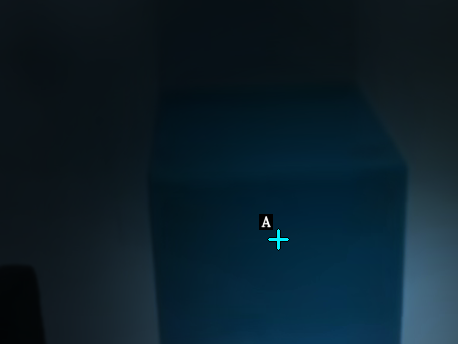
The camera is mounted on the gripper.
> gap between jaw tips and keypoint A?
1.7 centimeters
